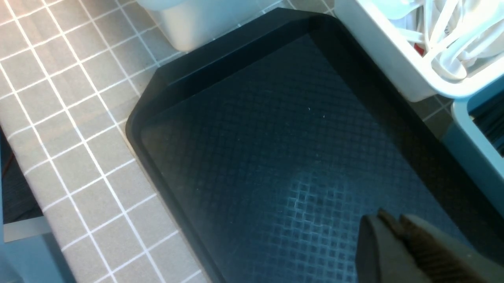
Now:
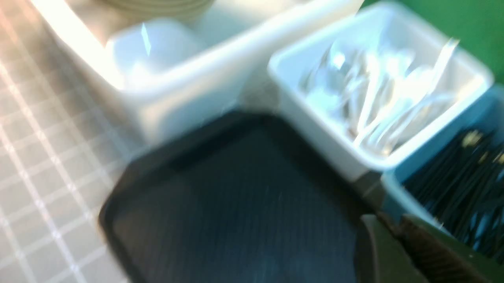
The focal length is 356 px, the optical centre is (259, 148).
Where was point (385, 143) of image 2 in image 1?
[461, 61]
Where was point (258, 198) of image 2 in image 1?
[298, 119]
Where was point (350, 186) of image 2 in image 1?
[407, 111]
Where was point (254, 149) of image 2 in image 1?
[298, 61]
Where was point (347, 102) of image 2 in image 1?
[420, 7]
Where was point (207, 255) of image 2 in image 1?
[237, 176]
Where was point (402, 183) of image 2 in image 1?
[472, 112]
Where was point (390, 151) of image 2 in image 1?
[467, 72]
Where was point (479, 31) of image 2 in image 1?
out of view
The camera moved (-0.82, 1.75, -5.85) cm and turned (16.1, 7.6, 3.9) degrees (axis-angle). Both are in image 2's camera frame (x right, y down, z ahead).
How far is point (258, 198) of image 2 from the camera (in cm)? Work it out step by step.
Match in image 1: (298, 119)
Lens distortion: small
Without the rotation = (298, 119) rotated by (-16.1, -7.6, -3.9) degrees = (252, 219)
Parallax in y = 219 - 198 = 21 px
Pixels from centre = 219 - 148 = 71 px
Depth = (focal length * move down - pixels from centre * move ahead) / parallax = (356 * 1.75 - 71 * (-5.85)) / 21 = (623 - (-415.35)) / 21 = 1038.35 / 21 = 49.4 cm
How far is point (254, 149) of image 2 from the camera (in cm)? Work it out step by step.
Match in image 1: (298, 61)
Lens distortion: small
Without the rotation = (298, 61) rotated by (-16.1, -7.6, -3.9) degrees = (247, 162)
Parallax in y = 162 - 149 = 13 px
Pixels from centre = 162 - 148 = 14 px
Depth = (focal length * move down - pixels from centre * move ahead) / parallax = (356 * 1.75 - 14 * (-5.85)) / 13 = (623 - (-81.9)) / 13 = 704.9 / 13 = 54.2 cm
